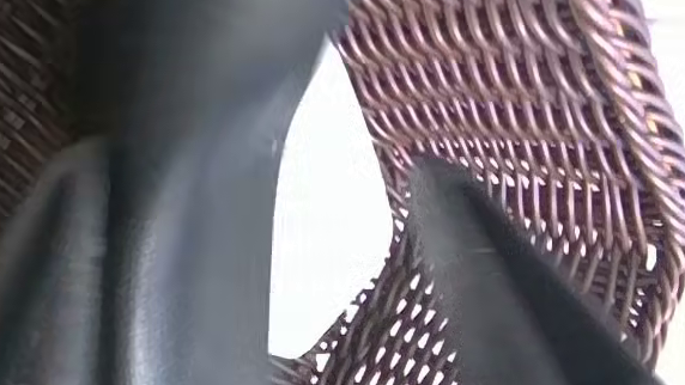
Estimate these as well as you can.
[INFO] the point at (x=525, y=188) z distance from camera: 27.6 centimetres
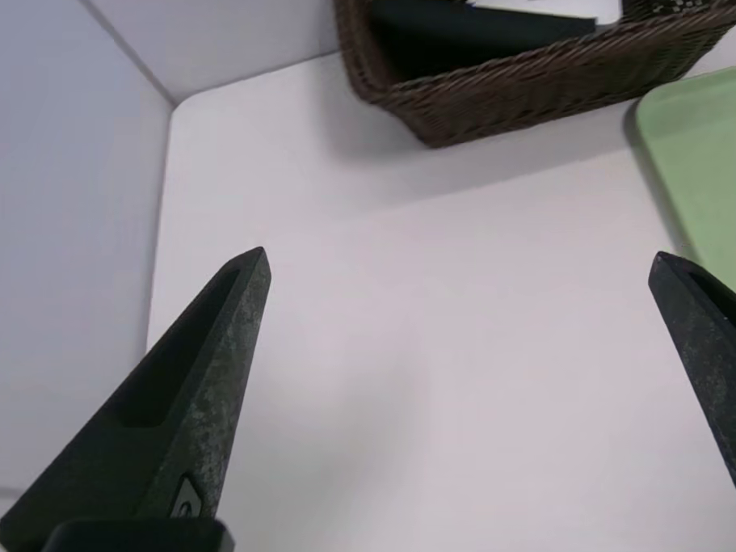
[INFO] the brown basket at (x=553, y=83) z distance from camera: 37.3 centimetres
